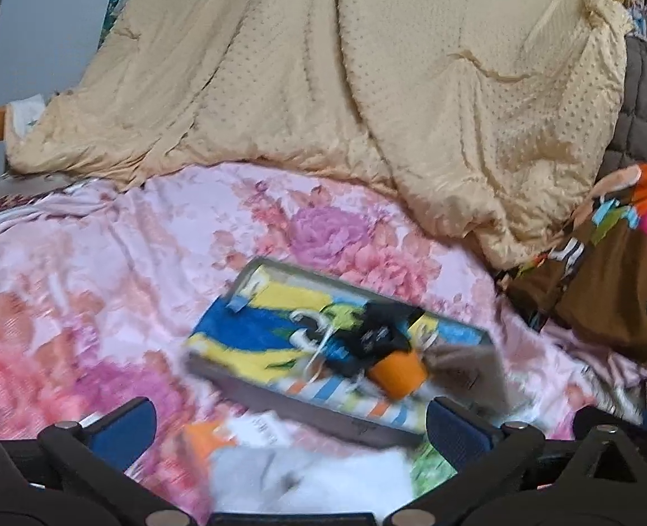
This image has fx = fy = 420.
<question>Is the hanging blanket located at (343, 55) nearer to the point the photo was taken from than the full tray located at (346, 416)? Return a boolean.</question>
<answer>False</answer>
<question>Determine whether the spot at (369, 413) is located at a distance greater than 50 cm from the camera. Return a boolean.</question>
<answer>False</answer>
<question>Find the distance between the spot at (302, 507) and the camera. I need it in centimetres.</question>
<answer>19.7 cm.</answer>
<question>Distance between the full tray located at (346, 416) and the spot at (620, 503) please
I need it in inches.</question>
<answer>11.9 in.</answer>
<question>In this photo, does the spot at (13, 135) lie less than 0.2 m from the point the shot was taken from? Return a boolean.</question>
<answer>False</answer>
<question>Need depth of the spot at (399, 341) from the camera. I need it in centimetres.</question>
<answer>34.7 cm.</answer>
